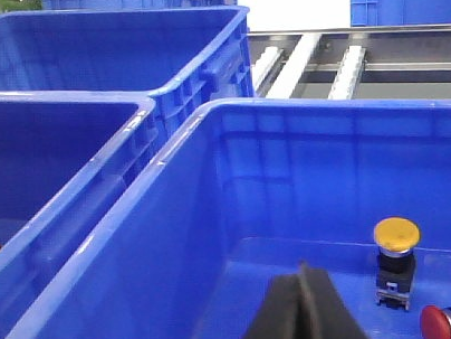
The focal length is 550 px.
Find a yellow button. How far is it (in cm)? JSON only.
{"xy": [397, 234], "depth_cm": 46.0}
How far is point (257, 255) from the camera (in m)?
0.56
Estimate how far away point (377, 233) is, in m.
0.46
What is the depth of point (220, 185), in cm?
53.7
